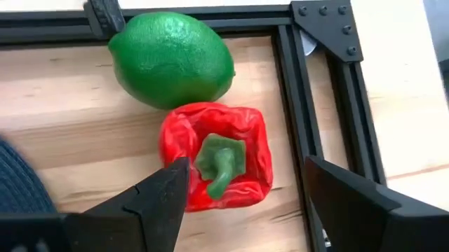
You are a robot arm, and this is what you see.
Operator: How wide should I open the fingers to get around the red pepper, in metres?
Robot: 0.063
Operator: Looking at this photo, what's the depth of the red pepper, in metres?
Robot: 0.132
